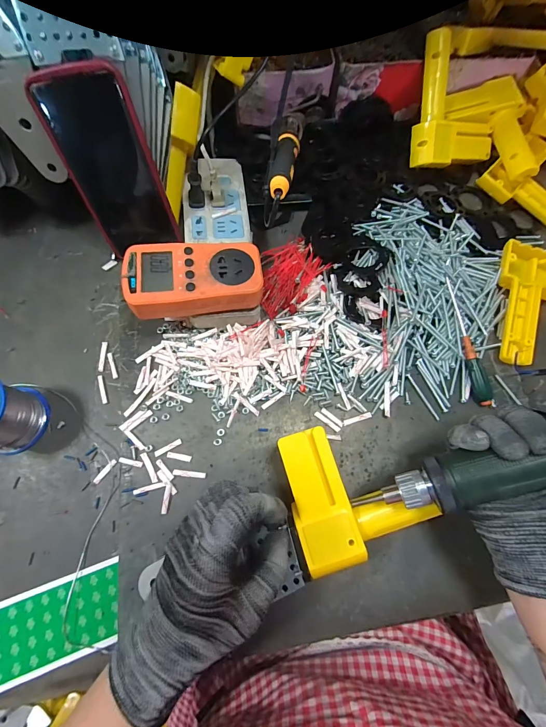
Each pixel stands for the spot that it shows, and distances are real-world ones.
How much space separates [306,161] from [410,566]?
0.472m

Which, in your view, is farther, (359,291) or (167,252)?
(359,291)

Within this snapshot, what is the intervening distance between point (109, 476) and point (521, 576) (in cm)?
34.5

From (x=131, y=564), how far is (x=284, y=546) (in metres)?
0.144

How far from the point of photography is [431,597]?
0.285m

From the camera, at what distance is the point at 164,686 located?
19.8cm

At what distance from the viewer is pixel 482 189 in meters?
0.441

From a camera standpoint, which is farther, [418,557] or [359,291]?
[359,291]

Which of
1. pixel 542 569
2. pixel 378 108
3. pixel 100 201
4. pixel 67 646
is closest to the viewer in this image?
pixel 542 569

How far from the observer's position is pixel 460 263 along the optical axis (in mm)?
384

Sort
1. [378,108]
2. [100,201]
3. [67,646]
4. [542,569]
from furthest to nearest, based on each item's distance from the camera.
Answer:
[378,108]
[100,201]
[67,646]
[542,569]

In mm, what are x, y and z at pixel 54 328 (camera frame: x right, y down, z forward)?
(-244, -39, 352)

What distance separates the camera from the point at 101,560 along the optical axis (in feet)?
0.918

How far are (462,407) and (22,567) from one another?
0.448m

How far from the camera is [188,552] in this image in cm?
20.3

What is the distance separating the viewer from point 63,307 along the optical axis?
360 mm

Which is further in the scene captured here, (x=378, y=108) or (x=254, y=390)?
(x=378, y=108)

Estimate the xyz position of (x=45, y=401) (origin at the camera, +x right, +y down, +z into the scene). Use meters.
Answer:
(-0.233, 0.039, 0.322)

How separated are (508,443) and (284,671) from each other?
0.884 feet

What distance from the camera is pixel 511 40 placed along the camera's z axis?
0.424 meters

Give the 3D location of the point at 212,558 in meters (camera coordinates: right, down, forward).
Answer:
(-0.038, 0.123, 0.197)

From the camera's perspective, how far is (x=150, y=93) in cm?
32.5

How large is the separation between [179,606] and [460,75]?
661mm
